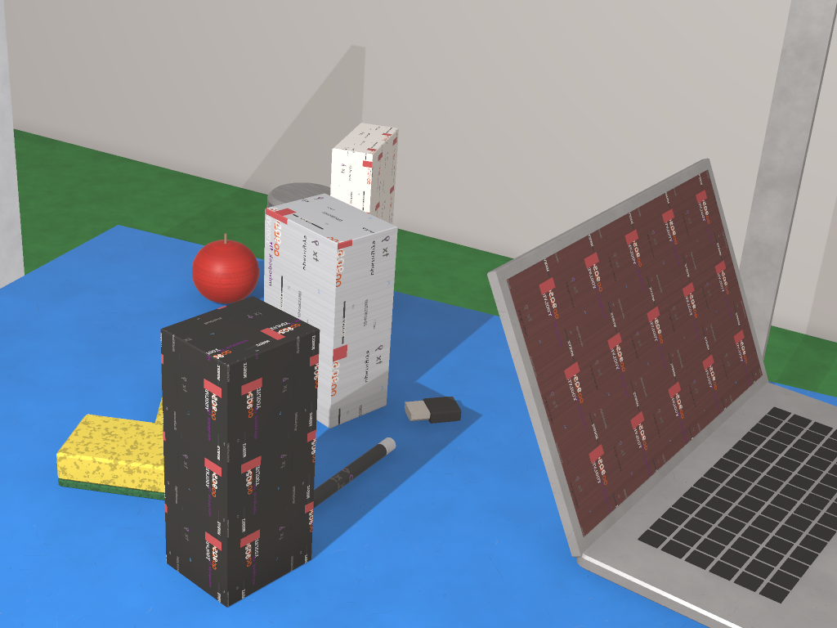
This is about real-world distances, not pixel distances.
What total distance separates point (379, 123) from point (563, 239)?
289.5 cm

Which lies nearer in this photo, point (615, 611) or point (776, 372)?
point (615, 611)

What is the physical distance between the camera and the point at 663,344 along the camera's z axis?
1030 millimetres

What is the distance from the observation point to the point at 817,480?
3.340 ft

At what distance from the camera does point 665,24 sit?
3.27 m

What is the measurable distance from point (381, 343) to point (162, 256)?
391 millimetres

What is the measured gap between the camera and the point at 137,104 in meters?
4.19

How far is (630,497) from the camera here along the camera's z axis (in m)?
0.97

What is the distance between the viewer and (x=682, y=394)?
3.422 ft

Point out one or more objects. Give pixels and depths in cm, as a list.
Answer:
- marker [352, 470]: 98.9 cm
- plug [433, 410]: 108.0 cm

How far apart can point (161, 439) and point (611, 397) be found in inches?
13.71

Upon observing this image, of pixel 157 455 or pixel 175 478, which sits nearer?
pixel 175 478

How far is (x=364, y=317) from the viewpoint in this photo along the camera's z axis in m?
1.04

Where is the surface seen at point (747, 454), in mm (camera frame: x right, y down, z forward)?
(274, 117, 1047)

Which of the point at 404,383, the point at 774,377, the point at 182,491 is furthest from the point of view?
the point at 774,377

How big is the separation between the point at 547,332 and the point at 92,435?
1.180ft

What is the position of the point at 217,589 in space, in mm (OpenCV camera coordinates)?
(-135, 186, 847)

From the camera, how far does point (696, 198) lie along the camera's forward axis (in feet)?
3.62
